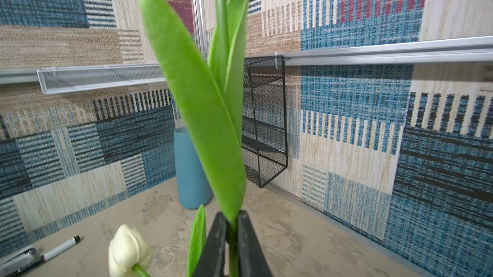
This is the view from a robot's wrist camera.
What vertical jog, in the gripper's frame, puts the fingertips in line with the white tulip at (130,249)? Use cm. 7 cm down.
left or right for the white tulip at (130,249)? Left.
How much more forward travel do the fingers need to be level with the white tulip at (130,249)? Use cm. 3 cm.
